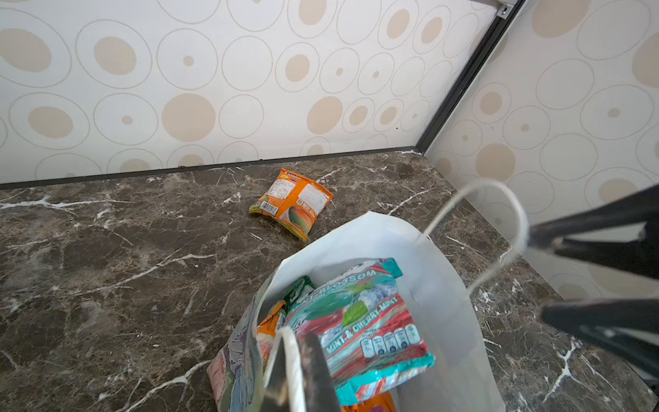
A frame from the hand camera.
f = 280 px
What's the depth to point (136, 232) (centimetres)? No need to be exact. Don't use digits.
forty-five centimetres
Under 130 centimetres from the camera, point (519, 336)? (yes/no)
yes
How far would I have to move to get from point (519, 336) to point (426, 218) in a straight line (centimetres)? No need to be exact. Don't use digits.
twenty-eight centimetres
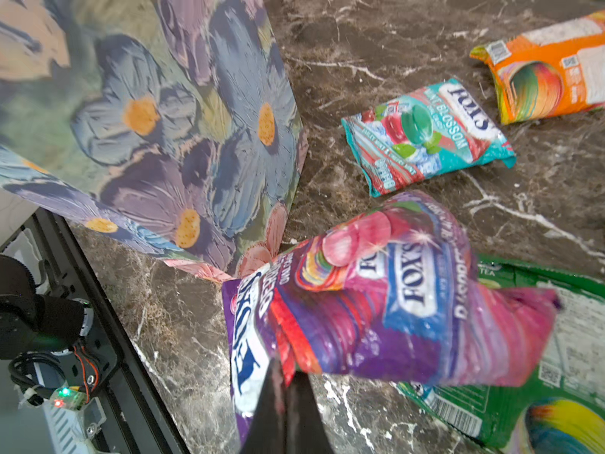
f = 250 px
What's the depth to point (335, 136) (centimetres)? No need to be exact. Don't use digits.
thirty-seven centimetres
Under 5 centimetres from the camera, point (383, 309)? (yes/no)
no
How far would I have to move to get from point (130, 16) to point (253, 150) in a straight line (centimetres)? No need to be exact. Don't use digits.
twelve centimetres
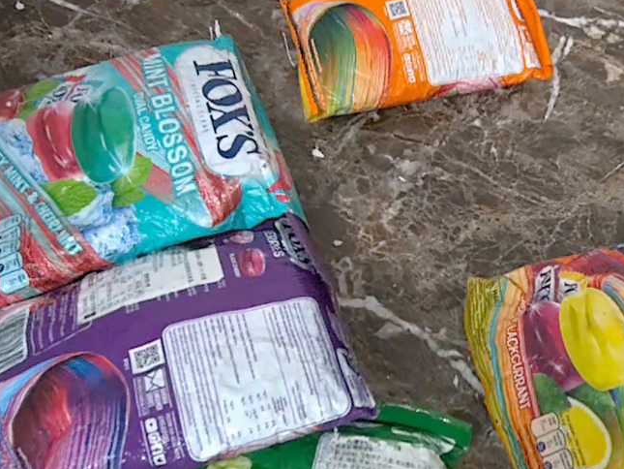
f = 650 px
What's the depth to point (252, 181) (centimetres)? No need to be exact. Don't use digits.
thirty-three centimetres
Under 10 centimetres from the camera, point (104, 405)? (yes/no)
no
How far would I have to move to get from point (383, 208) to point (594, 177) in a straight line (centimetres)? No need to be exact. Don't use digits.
twelve centimetres
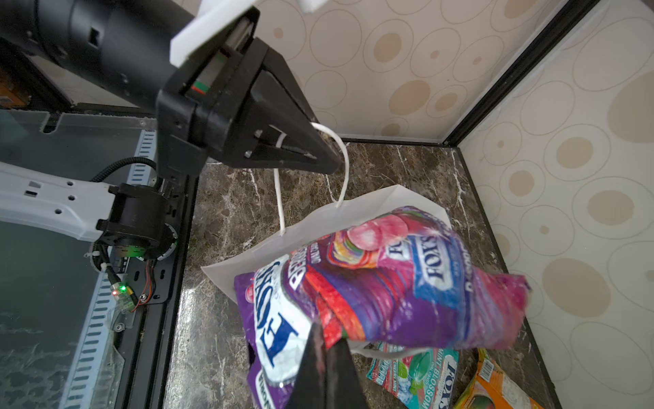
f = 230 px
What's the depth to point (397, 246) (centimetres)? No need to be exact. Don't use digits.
nine centimetres
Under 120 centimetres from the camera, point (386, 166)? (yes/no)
yes
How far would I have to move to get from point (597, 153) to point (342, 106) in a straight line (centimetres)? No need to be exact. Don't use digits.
fifty-two centimetres
